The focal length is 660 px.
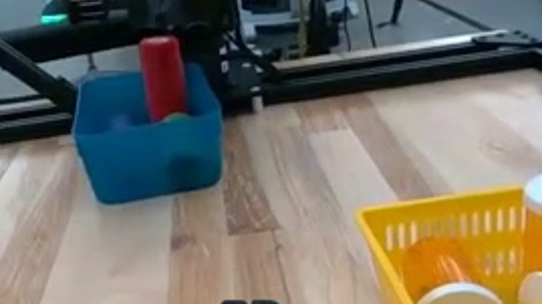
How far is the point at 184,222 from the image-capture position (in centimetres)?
51.3

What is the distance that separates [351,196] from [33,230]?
264mm

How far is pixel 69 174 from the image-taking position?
63.0 cm

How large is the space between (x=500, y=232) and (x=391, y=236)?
0.06 m

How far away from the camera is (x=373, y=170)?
22.68 inches

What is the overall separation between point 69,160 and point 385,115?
331 mm

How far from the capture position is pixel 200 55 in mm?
729

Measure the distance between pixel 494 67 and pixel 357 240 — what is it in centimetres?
42.1

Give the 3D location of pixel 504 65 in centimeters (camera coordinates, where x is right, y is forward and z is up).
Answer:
(26.6, 80.7, 9.7)

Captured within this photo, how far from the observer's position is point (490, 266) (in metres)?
0.40

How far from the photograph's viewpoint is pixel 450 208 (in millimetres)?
389

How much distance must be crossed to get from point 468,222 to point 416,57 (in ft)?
1.56

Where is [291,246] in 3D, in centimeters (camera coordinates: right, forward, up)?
(1.3, 46.6, -6.8)

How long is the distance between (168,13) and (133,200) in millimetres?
165

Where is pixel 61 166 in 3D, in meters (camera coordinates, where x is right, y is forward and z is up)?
(-0.218, 0.656, -0.014)

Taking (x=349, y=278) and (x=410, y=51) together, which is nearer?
(x=349, y=278)

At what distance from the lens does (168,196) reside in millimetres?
565

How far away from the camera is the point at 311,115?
719mm

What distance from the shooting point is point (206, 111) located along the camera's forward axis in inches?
23.69
